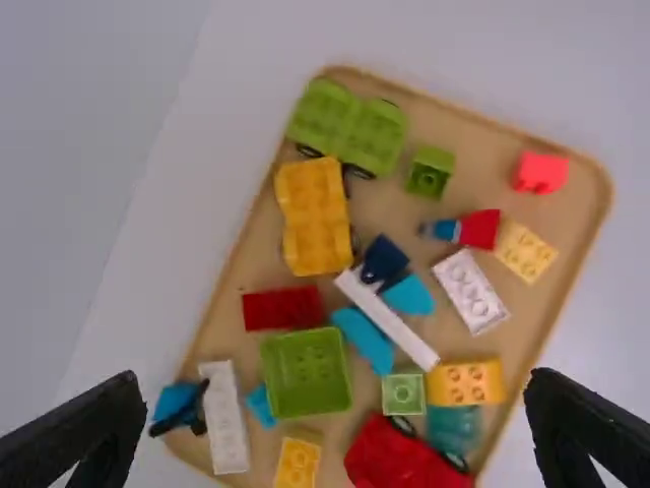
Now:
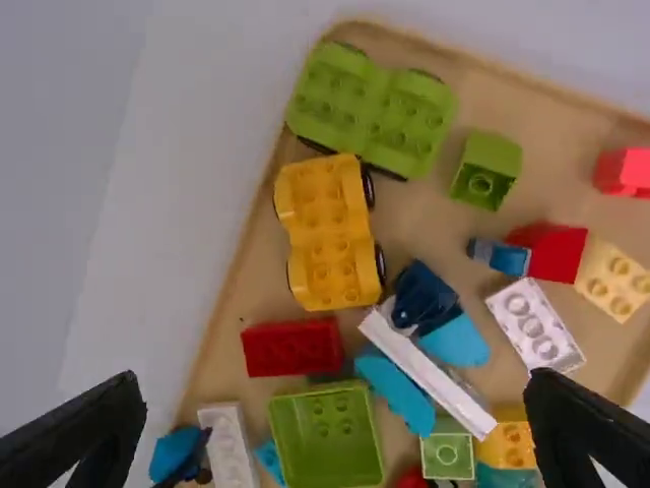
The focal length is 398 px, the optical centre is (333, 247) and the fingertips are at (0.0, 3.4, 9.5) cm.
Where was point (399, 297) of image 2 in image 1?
[367, 261]
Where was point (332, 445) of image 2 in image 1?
[310, 382]
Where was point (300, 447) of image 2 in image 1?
[284, 383]
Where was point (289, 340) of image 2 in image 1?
[280, 299]
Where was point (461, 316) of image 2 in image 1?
[414, 276]
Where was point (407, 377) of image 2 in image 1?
[372, 324]
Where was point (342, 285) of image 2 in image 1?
[324, 255]
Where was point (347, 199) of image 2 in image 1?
[330, 189]
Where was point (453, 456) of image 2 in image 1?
[407, 395]
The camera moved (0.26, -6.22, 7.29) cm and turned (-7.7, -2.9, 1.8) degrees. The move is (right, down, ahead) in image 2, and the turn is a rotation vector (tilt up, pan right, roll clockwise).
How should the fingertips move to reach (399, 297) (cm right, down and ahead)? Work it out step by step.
In image 1: (367, 261)
Lens distortion: small
Without the rotation = (367, 261) rotated by (7.7, 2.9, -1.8) degrees = (387, 206)
Shift in y = 206 - 297 = -91 px
Pixels from centre = 206 - 247 = -41 px
Depth = (focal length * move down - pixels from centre * move ahead) / shift = (398 * (-6.22) - (-41) * 7.29) / (-91) = (-2475.56 - (-298.89)) / (-91) = -2176.67 / (-91) = 23.9 cm
Right of the camera = (x - centre x) * depth / focal length = (399 - 333) * 23.9 / 398 = 4.0 cm
Down from the camera = (y - centre y) * depth / focal length = (297 - 247) * 23.9 / 398 = 3.0 cm
Offset = (right, down, depth) - fingertips = (4.0, 3.0, 23.9) - (0.0, 3.4, 9.5) = (4.0, -0.4, 14.4) cm
Between the fingers? no
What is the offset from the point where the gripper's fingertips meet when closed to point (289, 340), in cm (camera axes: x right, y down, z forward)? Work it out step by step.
In image 1: (280, 299)
Lens distortion: small
Without the rotation = (280, 299) rotated by (7.7, 2.9, -1.8) degrees = (302, 246)
Shift in y = 246 - 340 = -94 px
Pixels from centre = 246 - 247 = -1 px
Depth = (focal length * move down - pixels from centre * move ahead) / shift = (398 * (-6.22) - (-1) * 7.29) / (-94) = (-2475.56 - (-7.29)) / (-94) = -2468.27 / (-94) = 26.3 cm
Right of the camera = (x - centre x) * depth / focal length = (289 - 333) * 26.3 / 398 = -2.9 cm
Down from the camera = (y - centre y) * depth / focal length = (340 - 247) * 26.3 / 398 = 6.1 cm
Offset = (right, down, depth) - fingertips = (-2.9, 6.1, 26.3) - (0.0, 3.4, 9.5) = (-2.9, 2.7, 16.8) cm
Between the fingers? no
